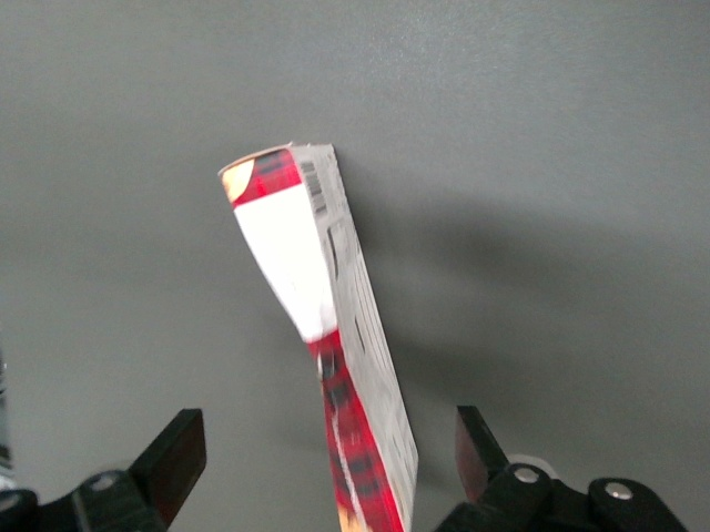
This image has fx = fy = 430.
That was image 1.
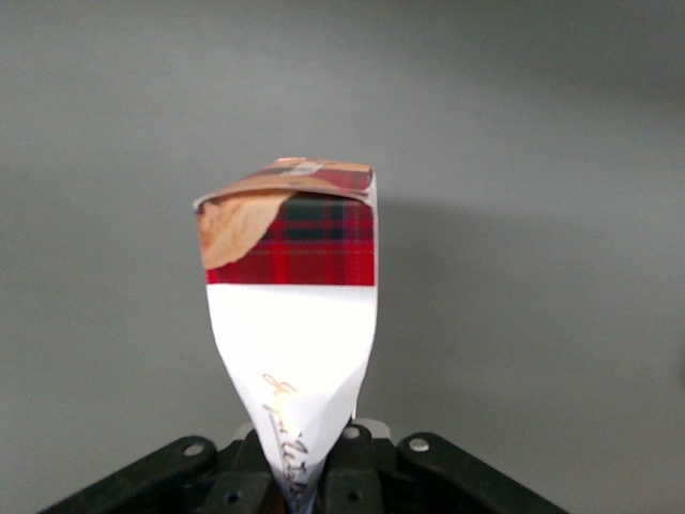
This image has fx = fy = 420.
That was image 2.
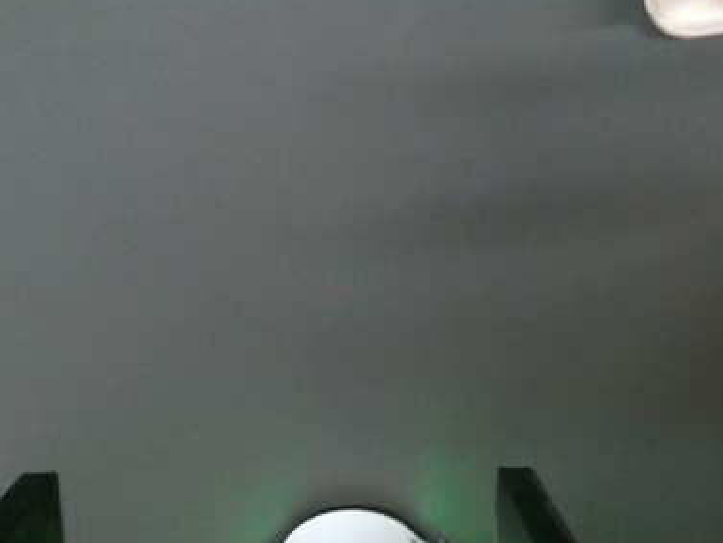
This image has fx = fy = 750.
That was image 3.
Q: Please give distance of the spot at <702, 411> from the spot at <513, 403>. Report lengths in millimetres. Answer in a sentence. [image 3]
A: The vector from the spot at <702, 411> to the spot at <513, 403> has a length of 168 mm.
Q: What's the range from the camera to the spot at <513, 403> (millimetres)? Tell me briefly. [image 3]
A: The spot at <513, 403> sits 672 mm from the camera.
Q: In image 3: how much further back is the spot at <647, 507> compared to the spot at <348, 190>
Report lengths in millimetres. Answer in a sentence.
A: Taking the spot at <348, 190> as the reference, the spot at <647, 507> is farther away by 158 mm.
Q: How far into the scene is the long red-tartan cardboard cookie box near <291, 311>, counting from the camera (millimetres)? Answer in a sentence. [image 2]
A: In camera coordinates, the long red-tartan cardboard cookie box near <291, 311> has a depth of 95 mm.
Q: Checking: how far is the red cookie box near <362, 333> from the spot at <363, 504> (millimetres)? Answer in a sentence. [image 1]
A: The real-world distance between the red cookie box near <362, 333> and the spot at <363, 504> is approximately 99 mm.
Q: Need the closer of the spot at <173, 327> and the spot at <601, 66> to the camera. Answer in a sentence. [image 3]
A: The spot at <173, 327> and the spot at <601, 66> differ in depth, and the closer of them is the spot at <601, 66>.
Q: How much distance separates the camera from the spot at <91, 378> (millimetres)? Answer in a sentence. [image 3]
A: The spot at <91, 378> lies at roughly 656 mm from the camera.
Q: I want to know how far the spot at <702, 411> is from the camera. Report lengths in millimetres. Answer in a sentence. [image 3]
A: The photo places the spot at <702, 411> at a depth of 677 mm.
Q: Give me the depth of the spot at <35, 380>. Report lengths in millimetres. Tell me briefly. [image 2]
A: The spot at <35, 380> sits 504 mm from the camera.
